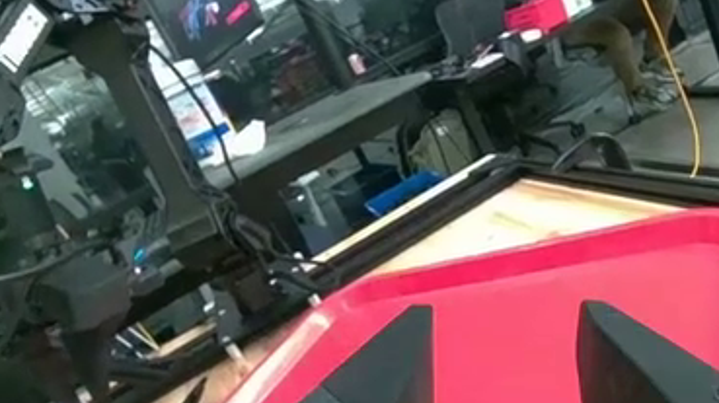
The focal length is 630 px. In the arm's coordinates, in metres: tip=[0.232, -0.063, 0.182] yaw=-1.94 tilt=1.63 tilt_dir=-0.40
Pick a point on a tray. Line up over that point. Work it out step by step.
Tray: pixel (525, 347)
Going straight down, the gripper lands: below the picture
Offset right in the picture: about -0.036 m
Offset up in the picture: about 0.325 m
Picture right, in the arm's axes = (cos(yaw), sin(yaw)) = (cos(-1.94), sin(-1.94)) = (-0.361, -0.933)
Picture up, in the arm's axes = (-sin(yaw), cos(yaw)) = (0.933, -0.361)
Move = offset right * picture right + offset up * picture up = -0.036 * (-0.361, -0.933) + 0.325 * (0.933, -0.361) = (0.316, -0.084) m
Goal = tip + move = (0.232, -0.063) + (0.316, -0.084) = (0.548, -0.147) m
Distance to move = sqrt(0.316^2 + (-0.084)^2) = 0.327 m
Already lined up (within 0.02 m)? 0.327 >= 0.02, so no
